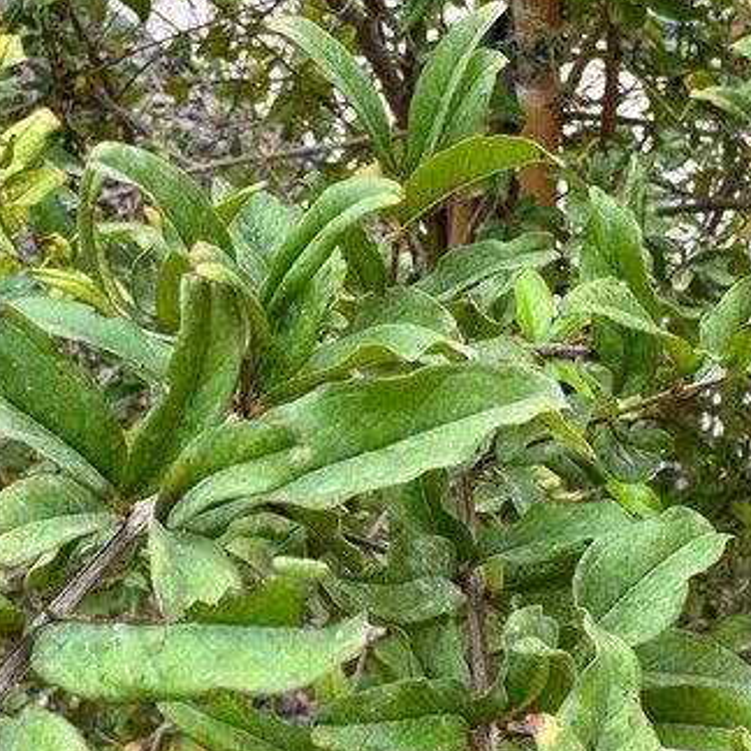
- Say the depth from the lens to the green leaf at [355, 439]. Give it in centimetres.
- 42.7 centimetres.
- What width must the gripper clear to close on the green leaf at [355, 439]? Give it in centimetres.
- 2.1 centimetres.
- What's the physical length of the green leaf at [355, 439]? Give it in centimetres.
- 7.9 centimetres.
